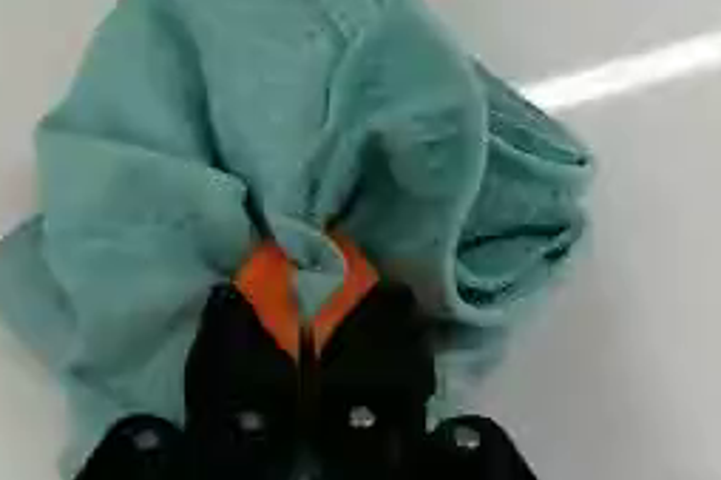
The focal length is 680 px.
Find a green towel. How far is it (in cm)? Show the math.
Position in the image: (271, 86)
Edge pixels: (69, 95), (519, 297)
Apparent size = sqrt((519 - 69)^2 + (297 - 95)^2) = 493 px
Actual size ≈ 11.7 cm
Distance from the camera = focal length * actual size / apparent size = 680 * 11.7 / 493 = 16.1 cm
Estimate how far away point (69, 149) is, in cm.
15.5
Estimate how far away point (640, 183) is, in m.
0.221
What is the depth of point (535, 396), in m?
0.201
